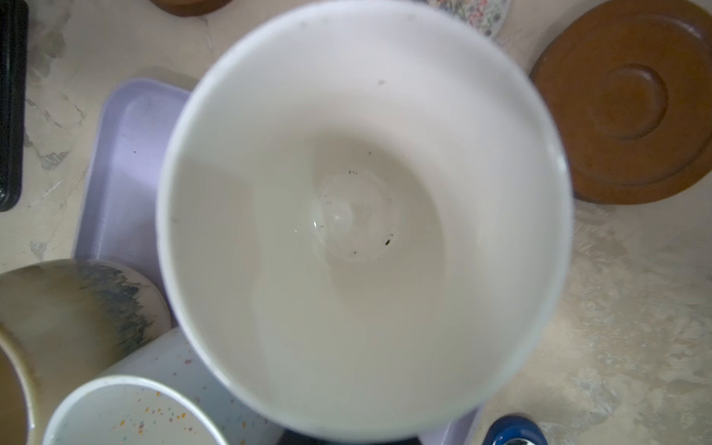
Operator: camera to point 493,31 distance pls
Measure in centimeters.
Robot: ~15.7 cm.
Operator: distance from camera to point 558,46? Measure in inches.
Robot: ~6.0 in.
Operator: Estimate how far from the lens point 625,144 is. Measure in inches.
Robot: ~6.1 in.
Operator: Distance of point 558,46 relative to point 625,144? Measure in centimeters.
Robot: ~6.7 cm.
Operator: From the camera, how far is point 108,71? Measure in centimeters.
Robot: ~19.1 cm.
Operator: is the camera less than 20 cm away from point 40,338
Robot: Yep.
